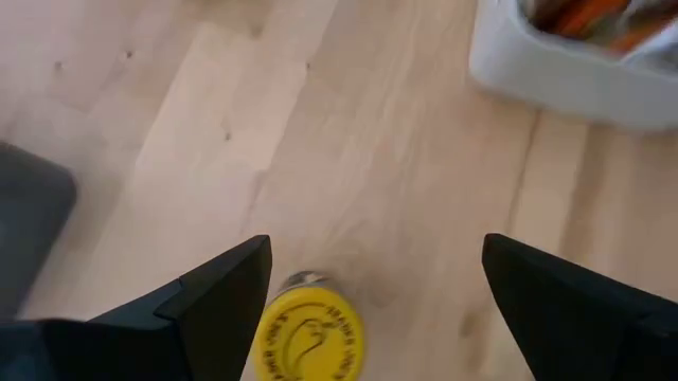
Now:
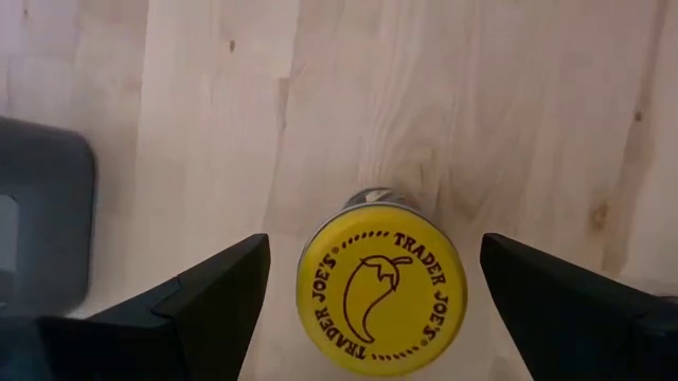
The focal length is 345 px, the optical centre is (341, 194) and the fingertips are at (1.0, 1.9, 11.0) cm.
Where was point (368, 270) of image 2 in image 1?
[306, 327]
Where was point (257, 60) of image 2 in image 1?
[244, 153]
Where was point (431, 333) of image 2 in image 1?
[338, 378]
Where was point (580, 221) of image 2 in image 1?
[456, 325]
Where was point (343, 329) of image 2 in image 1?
[281, 367]
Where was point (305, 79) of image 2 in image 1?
[277, 177]
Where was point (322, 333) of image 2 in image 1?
[266, 368]
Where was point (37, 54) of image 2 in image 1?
[56, 98]
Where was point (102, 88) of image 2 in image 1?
[105, 139]
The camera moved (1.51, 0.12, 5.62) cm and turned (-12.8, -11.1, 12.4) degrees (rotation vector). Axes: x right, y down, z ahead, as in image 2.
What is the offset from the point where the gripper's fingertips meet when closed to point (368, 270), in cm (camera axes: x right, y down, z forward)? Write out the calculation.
In image 1: (306, 327)
Lens distortion: small, but there's too little parallax to triangulate reliably
Depth by eye ~ 8.9 cm
Right of the camera = (x - centre x) * depth / focal length = (368 - 341) * 8.9 / 345 = 0.7 cm
Down from the camera = (y - centre y) * depth / focal length = (270 - 194) * 8.9 / 345 = 2.0 cm
From the fingertips = (right, down, depth) - fingertips = (0.7, 2.0, 8.9) - (1.0, 1.9, 11.0) = (-0.3, 0.1, -2.1) cm
Is that point where the fingertips would close? yes
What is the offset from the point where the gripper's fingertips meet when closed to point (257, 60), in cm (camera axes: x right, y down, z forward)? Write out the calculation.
In image 1: (244, 153)
Lens distortion: small
Corrected for the turn = (244, 153) rotated by (12.8, 11.1, -12.4) degrees = (295, 90)
Shift in x = 295 - 257 = 38 px
Pixels from centre = 295 - 341 = -46 px
Depth = (focal length * move right - pixels from centre * move ahead) / shift = (345 * 1.51 - (-46) * 5.62) / 38 = (520.95 - (-258.52)) / 38 = 779.47 / 38 = 20.5 cm
Right of the camera = (x - centre x) * depth / focal length = (257 - 341) * 20.5 / 345 = -5.0 cm
Down from the camera = (y - centre y) * depth / focal length = (60 - 194) * 20.5 / 345 = -8.0 cm
From the fingertips = (right, down, depth) - fingertips = (-5.0, -8.0, 20.5) - (1.0, 1.9, 11.0) = (-6.0, -9.9, 9.5) cm
Is that point where the fingertips would close? no
